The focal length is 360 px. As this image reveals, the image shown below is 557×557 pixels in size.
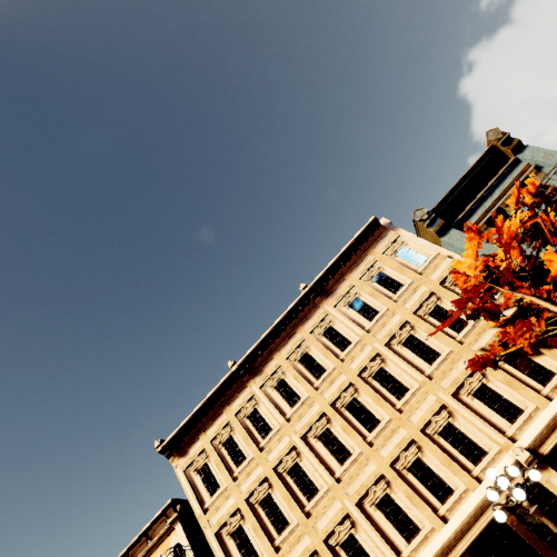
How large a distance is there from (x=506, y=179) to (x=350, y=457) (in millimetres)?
13149

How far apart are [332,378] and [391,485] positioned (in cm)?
427

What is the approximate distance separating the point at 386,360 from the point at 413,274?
3.98 m

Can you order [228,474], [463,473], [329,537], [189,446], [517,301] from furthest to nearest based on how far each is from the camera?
[189,446]
[228,474]
[517,301]
[329,537]
[463,473]

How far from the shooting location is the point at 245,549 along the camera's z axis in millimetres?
12922

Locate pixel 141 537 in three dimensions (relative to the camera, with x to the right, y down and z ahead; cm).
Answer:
(-628, 1194, 1581)

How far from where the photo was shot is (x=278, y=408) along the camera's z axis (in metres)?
15.2

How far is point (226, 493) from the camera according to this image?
46.4 ft

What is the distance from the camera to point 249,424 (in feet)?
50.7

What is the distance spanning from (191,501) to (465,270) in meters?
14.1

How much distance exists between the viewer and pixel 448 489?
36.8 ft

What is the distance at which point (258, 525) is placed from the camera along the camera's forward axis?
13.0m

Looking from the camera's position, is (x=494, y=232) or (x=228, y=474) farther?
(x=228, y=474)

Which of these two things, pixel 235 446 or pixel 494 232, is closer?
pixel 494 232

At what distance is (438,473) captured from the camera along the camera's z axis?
1153 centimetres

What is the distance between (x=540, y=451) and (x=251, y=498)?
32.9 feet

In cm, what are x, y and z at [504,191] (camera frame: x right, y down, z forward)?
(933, -355, 1501)

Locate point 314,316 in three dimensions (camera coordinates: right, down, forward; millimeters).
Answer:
(1675, 1813, 16693)

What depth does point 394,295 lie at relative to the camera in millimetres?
15523

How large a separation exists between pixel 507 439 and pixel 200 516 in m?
11.7

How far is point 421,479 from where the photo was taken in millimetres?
11656

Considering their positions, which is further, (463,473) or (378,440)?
(378,440)

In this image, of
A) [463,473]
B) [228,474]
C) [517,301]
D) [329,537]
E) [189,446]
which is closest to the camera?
[463,473]
